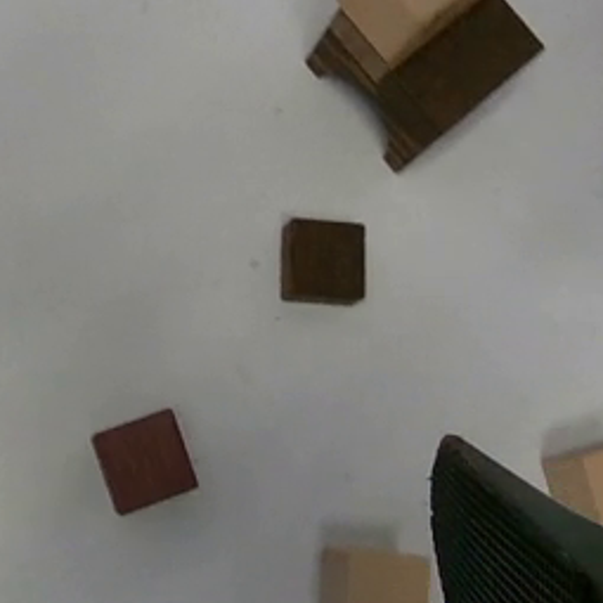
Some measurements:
1. Someone sees this photo reflected in a mirror. Which half, right or left, should they look at to find the tower?
left
2. If the picture were gradually cropped from its right side, which of the tower or the reddish-brown wooden cube at (145, 462) would survive longer?
the reddish-brown wooden cube
